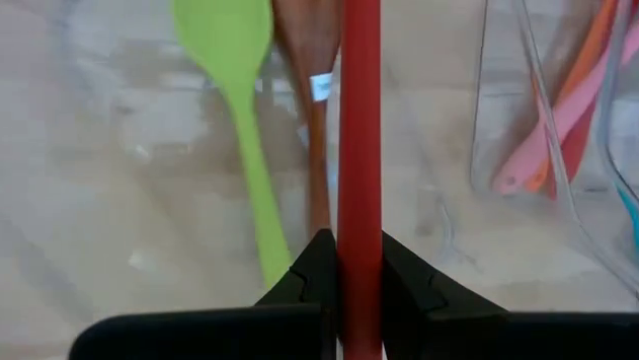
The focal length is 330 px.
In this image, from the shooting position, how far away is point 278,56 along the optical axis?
6.37 inches

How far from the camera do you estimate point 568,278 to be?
0.857 feet

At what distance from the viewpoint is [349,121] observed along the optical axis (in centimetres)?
8.2

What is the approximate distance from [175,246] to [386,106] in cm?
14.2

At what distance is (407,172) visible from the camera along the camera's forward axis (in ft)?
0.67

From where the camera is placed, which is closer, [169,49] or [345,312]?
[345,312]

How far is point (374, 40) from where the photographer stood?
8.5 centimetres

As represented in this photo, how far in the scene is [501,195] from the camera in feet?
0.74

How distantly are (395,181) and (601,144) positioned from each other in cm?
17.0

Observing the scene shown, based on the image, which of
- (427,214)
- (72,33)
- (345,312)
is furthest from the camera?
(427,214)

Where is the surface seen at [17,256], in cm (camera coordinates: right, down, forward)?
(-14.9, 3.7, 16.1)

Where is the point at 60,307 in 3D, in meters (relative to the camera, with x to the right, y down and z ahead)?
(-0.136, 0.067, 0.171)

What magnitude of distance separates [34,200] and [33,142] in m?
0.03

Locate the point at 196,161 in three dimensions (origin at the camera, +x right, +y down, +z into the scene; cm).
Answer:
(-6.4, -1.0, 17.2)

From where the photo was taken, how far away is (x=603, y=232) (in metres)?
0.26

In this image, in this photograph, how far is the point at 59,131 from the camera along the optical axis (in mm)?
155

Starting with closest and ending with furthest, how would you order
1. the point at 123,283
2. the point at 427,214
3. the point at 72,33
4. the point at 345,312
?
the point at 345,312, the point at 72,33, the point at 123,283, the point at 427,214

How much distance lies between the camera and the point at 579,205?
0.25 meters

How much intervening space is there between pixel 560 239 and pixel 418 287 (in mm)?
250

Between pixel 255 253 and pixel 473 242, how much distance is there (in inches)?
5.96

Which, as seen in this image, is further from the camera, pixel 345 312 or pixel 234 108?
pixel 234 108

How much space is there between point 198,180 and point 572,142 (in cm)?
25.0

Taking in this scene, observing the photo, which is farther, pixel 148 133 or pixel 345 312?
pixel 148 133
